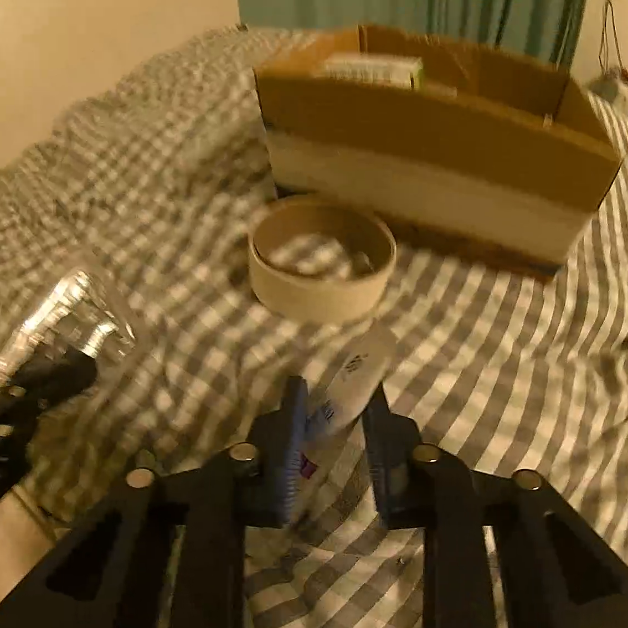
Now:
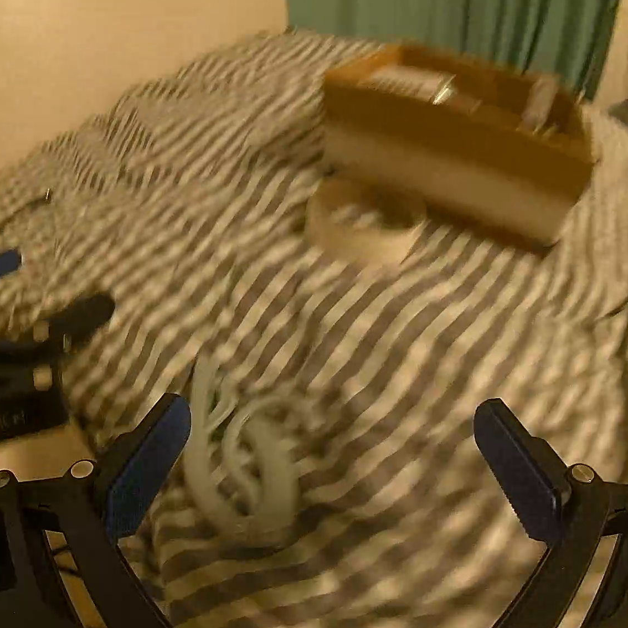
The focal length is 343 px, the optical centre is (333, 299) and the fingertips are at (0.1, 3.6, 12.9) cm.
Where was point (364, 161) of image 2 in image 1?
[318, 177]
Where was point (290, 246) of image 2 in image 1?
[230, 302]
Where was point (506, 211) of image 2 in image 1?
[503, 227]
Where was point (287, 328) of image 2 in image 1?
[233, 415]
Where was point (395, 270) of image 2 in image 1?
[365, 324]
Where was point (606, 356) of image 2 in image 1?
out of view
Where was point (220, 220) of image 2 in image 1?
[150, 268]
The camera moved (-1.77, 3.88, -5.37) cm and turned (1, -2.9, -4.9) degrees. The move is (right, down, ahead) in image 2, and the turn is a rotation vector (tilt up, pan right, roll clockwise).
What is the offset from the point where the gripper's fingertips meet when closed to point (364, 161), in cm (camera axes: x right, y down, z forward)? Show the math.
In image 1: (318, 177)
Lens distortion: too large to triangulate
Depth ≈ 26.5 cm
Right of the camera ≈ 2.5 cm
Down from the camera ≈ -11.4 cm
From the fingertips = (right, down, depth) - fingertips = (2.5, -11.4, 26.5) - (0.1, 3.6, 12.9) = (2.4, -15.0, 13.6) cm
Between the fingers? no
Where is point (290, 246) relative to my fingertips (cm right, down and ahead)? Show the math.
In image 1: (230, 302)
Lens distortion: small
Corrected for the turn = (230, 302) rotated by (-1, 2.9, 4.9) degrees = (248, 300)
Parallax in y = 300 - 246 = 54 px
Pixels from centre = 300 - 299 = 1 px
Depth = (focal length * move down - pixels from centre * move ahead) / parallax = (343 * 3.88 - 1 * (-5.37)) / 54 = (1330.84 - (-5.37)) / 54 = 1336.21 / 54 = 24.7 cm
Right of the camera = (x - centre x) * depth / focal length = (290 - 333) * 24.7 / 343 = -3.1 cm
Down from the camera = (y - centre y) * depth / focal length = (246 - 299) * 24.7 / 343 = -3.8 cm
From the fingertips = (right, down, depth) - fingertips = (-3.1, -3.8, 24.7) - (0.1, 3.6, 12.9) = (-3.2, -7.4, 11.8) cm
Between the fingers? no
